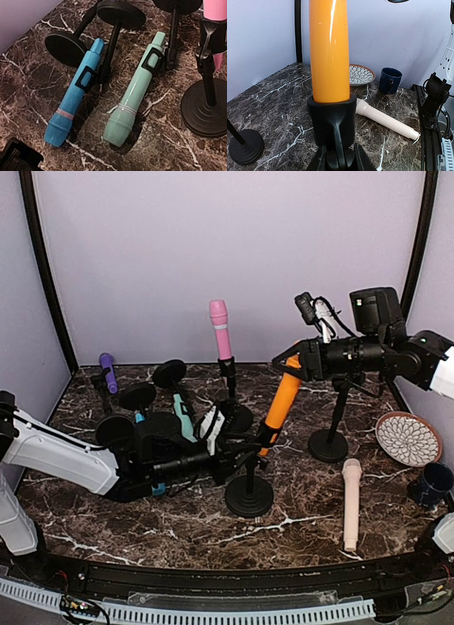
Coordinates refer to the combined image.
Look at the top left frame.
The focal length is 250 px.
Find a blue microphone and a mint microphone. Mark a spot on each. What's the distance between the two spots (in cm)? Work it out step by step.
Blue microphone: pixel (75, 95), depth ~ 47.8 cm
Mint microphone: pixel (135, 91), depth ~ 44.0 cm
Offset in the image plane ~ 11.2 cm
Depth offset = 47.8 - 44.0 = 3.8 cm
Total distance = sqrt(offset in the image plane**2 + depth offset**2) = sqrt(11.2**2 + 3.8**2) = 11.8 cm
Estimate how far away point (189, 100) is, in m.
0.418
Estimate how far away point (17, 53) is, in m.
0.703
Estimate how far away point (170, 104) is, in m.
0.447
